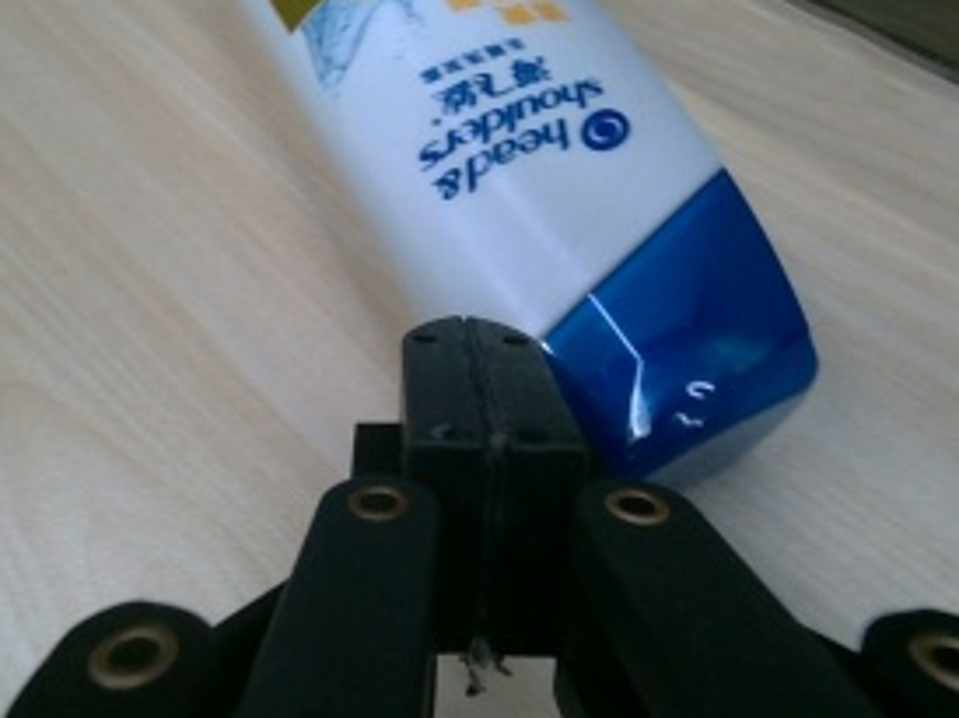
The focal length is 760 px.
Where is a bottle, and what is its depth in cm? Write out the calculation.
Pixel: (551, 201)
Edges: (368, 220), (645, 62)
Size in pixels = sqrt((645 - 368)^2 + (220 - 62)^2) = 319 px
Real size: about 5.3 cm
Depth = focal length * real size / size in pixels = 760 * 5.3 / 319 = 12.6 cm
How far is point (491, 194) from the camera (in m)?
0.120
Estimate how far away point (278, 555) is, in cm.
12.8
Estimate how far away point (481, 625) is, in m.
0.077
